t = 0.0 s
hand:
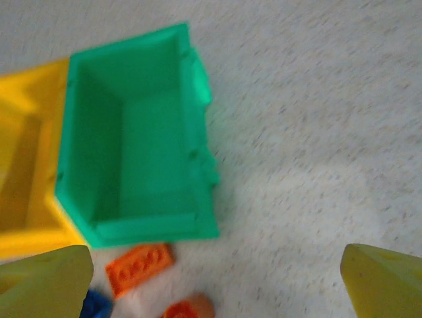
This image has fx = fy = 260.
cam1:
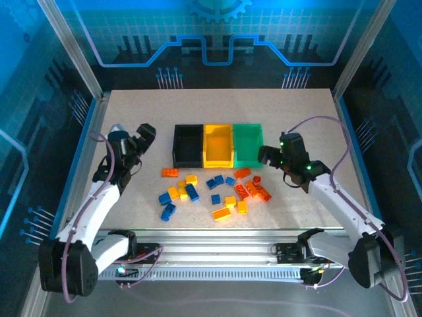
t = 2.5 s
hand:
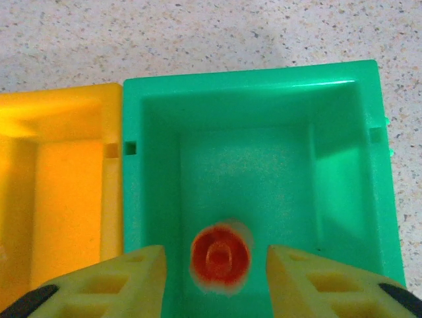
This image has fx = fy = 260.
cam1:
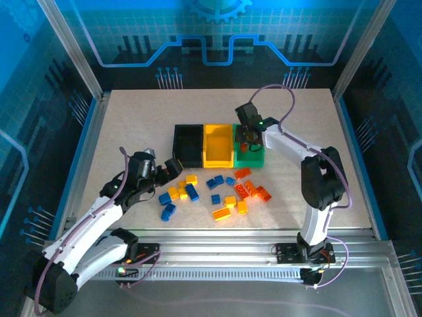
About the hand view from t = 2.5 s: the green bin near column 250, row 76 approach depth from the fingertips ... 5.7 centimetres
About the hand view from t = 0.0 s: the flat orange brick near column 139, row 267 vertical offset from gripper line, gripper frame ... down by 12.4 centimetres
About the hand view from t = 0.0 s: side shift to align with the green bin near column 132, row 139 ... left by 9.2 centimetres
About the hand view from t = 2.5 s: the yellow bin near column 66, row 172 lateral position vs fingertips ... left by 11.8 centimetres
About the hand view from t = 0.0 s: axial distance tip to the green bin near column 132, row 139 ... 20.4 centimetres
